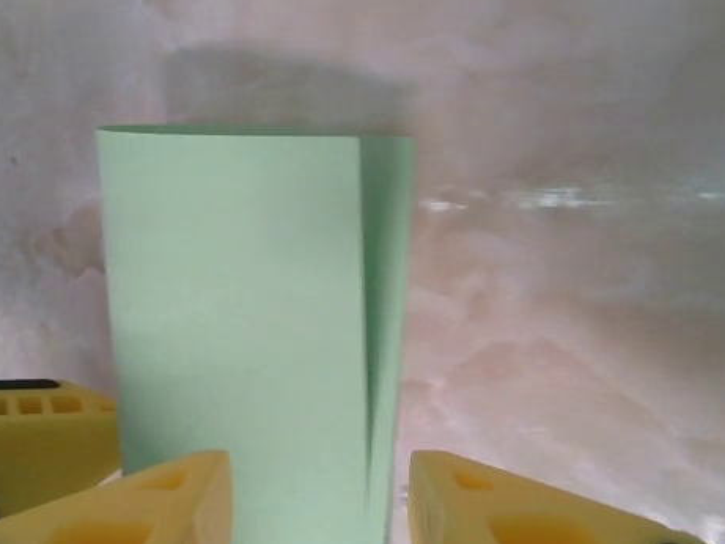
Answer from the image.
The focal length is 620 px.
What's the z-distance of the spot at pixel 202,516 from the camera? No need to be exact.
Roughly 7 centimeters from the viewpoint.
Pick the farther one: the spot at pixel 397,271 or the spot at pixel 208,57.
I'd go with the spot at pixel 208,57.
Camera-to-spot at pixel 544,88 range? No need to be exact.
Roughly 12 centimeters.
